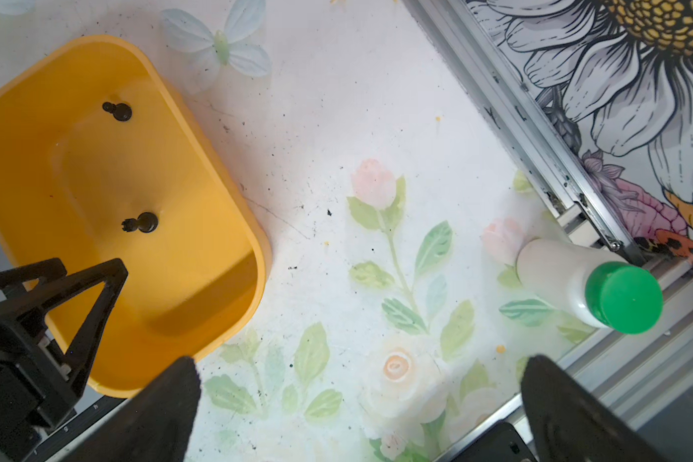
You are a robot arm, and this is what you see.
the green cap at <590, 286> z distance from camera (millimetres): 218
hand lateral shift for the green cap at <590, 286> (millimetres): 153 right
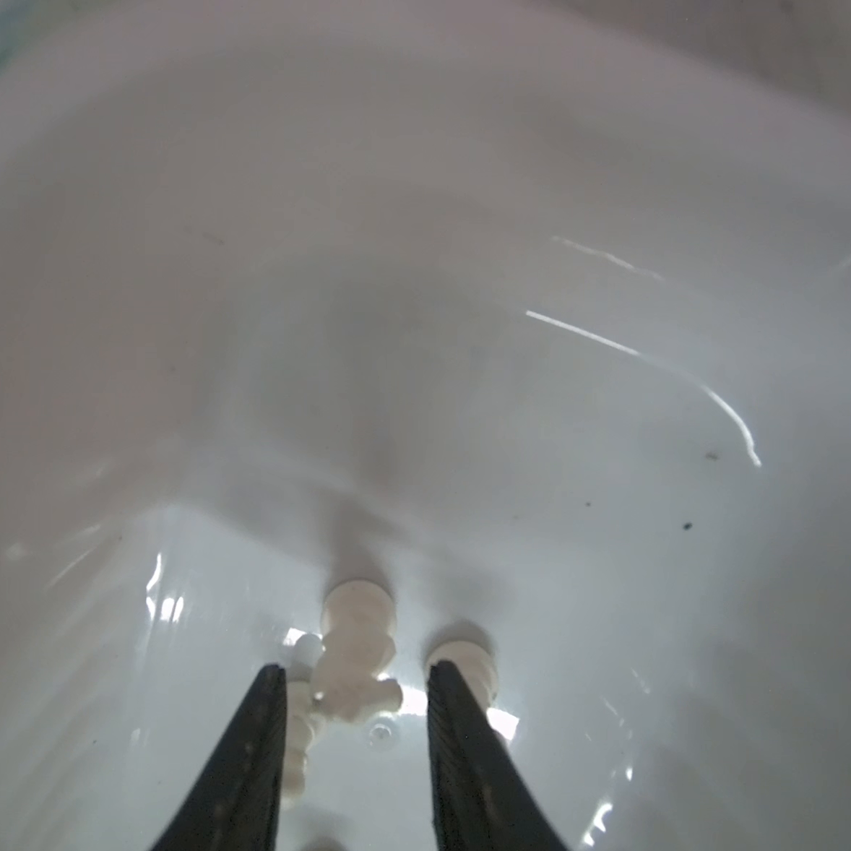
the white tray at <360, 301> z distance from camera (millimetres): 103
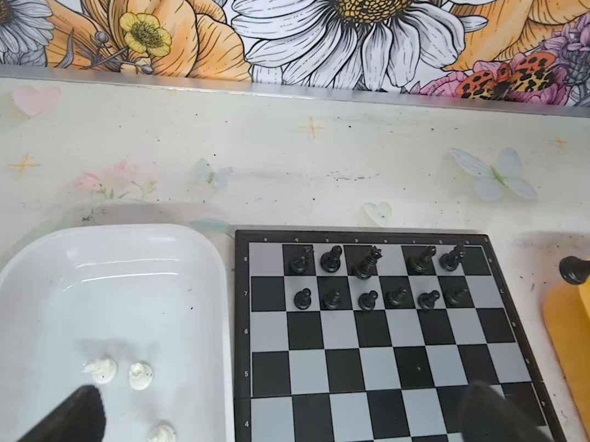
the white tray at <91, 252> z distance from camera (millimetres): 311
